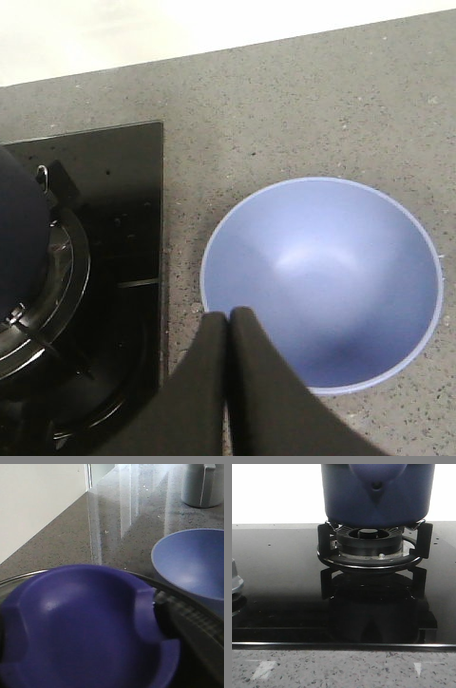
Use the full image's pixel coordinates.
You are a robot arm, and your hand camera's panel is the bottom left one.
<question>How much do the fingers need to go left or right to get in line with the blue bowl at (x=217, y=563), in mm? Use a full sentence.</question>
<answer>Measured sideways from the fingers, the position of the blue bowl at (x=217, y=563) is 193 mm to the right.</answer>
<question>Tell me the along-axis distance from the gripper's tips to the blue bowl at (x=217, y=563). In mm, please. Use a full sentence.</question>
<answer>The remaining forward travel before the fingers are even with the blue bowl at (x=217, y=563) is 288 mm.</answer>
